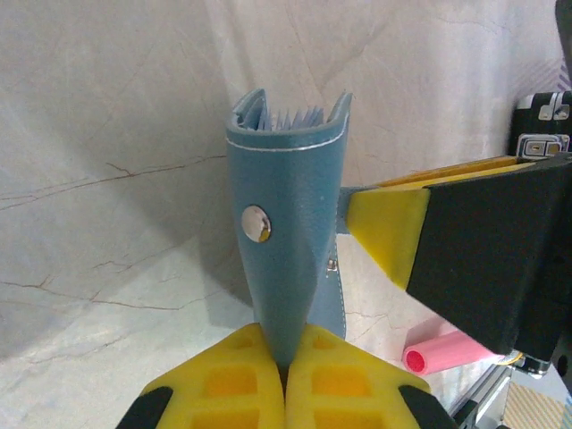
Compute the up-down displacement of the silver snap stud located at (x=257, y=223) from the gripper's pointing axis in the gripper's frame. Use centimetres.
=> Offset is 4.2 cm up.
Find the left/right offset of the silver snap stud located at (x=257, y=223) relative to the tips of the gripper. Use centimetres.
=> That's 0.5 cm to the left.
